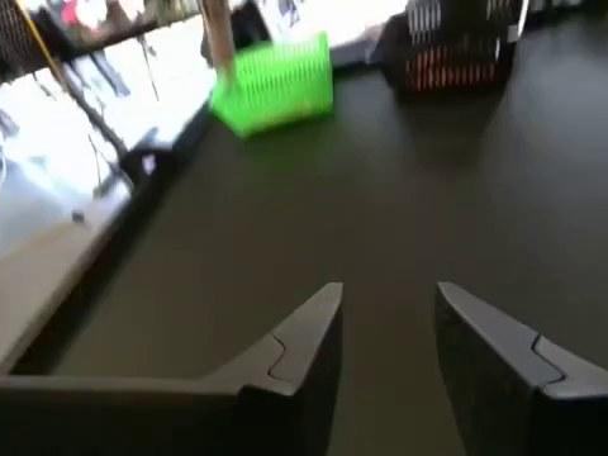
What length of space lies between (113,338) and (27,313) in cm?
206.3

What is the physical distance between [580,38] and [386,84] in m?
0.204

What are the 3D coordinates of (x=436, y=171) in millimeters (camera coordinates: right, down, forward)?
(112, -48, 337)

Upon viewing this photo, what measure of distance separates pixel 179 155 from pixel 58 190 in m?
2.861

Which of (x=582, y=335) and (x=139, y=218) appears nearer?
(x=582, y=335)

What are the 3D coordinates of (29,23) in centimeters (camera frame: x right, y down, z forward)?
(-117.5, -88.2, 186.4)

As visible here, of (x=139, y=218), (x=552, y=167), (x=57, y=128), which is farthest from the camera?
(x=57, y=128)

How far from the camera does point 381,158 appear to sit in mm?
378

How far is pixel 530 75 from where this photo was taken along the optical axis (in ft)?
1.255

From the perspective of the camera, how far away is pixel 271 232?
362mm

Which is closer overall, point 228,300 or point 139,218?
point 228,300

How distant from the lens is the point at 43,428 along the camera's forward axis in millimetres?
39

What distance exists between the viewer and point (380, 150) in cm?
38.9

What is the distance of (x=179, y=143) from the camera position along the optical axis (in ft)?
1.785

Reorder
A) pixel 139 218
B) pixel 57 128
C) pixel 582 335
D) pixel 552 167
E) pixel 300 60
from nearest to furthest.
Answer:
pixel 582 335 < pixel 552 167 < pixel 139 218 < pixel 300 60 < pixel 57 128

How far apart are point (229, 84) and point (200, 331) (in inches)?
13.36

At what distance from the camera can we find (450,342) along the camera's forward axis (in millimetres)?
85

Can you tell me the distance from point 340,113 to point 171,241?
23.1 centimetres

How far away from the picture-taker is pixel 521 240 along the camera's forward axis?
25.7 cm

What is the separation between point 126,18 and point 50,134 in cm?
187.4

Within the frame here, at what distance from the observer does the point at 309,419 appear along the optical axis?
6.9cm

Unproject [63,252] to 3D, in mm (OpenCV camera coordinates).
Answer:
(-1288, 134, 2310)

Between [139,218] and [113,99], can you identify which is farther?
[113,99]
